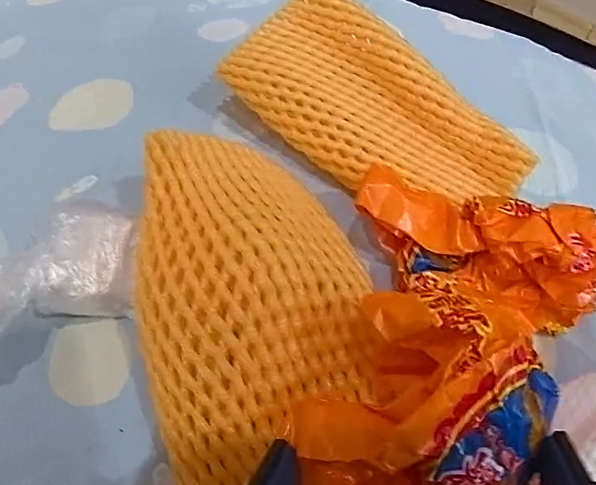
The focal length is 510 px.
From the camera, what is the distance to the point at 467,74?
266 millimetres

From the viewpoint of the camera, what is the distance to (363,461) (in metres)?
0.10

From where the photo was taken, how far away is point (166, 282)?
0.483 ft

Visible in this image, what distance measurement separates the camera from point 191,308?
14.2 centimetres

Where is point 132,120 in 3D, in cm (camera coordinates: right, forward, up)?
(-8.3, 23.4, 6.1)

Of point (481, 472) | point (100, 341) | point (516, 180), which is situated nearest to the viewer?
point (481, 472)

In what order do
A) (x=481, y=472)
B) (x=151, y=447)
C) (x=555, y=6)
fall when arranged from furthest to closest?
(x=555, y=6) → (x=151, y=447) → (x=481, y=472)

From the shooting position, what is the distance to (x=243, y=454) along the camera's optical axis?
0.13 metres

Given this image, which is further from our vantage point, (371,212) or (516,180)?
(516,180)

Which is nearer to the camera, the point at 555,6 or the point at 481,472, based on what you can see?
the point at 481,472

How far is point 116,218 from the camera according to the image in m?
0.18

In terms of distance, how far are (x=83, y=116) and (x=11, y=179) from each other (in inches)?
1.90

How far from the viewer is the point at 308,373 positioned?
0.14 metres

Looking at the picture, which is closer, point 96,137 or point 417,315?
point 417,315

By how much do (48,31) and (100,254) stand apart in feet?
0.72

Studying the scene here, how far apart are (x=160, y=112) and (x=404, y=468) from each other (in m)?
0.20

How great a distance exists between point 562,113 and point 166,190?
22.2 centimetres

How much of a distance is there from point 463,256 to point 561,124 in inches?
5.49

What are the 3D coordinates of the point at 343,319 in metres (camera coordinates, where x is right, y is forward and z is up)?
(0.013, 0.148, -0.023)

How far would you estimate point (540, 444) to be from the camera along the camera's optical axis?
94mm

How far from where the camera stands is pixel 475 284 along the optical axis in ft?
0.56

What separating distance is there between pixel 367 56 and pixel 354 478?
170mm

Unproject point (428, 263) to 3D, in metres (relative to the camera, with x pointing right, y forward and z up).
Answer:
(0.045, 0.171, -0.007)
